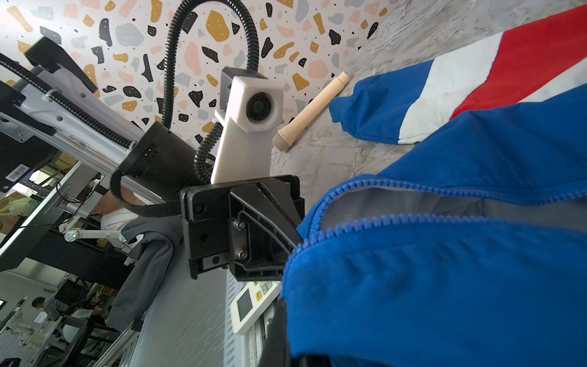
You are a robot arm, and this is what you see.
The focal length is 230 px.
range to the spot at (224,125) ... 16.8 cm.
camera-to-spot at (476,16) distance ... 35.6 cm.
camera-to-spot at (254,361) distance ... 30.6 cm.
